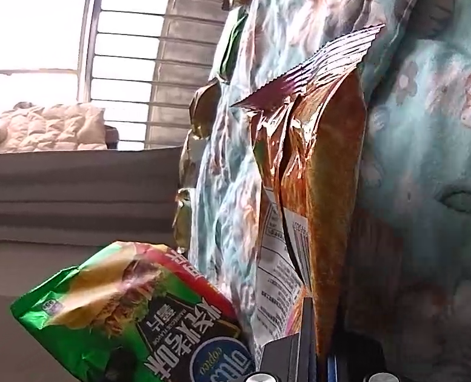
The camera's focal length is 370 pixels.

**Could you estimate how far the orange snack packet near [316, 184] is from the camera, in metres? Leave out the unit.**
0.09

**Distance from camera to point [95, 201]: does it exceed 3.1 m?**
nope

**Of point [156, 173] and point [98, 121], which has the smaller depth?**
point [156, 173]

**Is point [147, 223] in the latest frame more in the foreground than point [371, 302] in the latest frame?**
nope

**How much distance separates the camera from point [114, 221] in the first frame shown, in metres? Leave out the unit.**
1.56

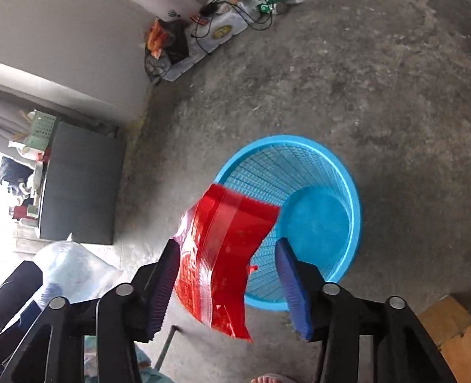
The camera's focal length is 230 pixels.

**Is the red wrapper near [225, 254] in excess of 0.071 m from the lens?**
yep

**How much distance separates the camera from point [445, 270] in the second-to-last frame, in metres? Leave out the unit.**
0.10

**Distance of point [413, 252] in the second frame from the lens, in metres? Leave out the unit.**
0.34

